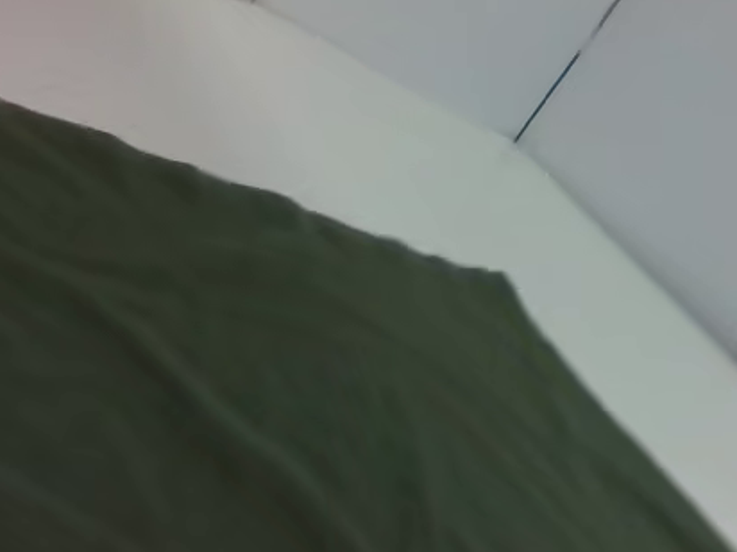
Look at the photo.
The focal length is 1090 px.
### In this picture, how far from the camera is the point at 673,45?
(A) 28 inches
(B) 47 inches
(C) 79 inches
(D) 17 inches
B

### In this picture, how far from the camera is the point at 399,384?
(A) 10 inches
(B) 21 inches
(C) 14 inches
B

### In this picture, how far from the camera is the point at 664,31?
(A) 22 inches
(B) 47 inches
B

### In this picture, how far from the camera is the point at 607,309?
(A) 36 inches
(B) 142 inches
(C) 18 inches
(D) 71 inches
A

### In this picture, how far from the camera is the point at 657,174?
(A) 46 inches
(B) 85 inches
A

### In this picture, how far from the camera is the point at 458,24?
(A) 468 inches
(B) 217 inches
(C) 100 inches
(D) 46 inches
D

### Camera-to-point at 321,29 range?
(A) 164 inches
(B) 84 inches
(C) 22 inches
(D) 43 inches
D

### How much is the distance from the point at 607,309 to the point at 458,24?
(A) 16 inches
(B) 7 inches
A

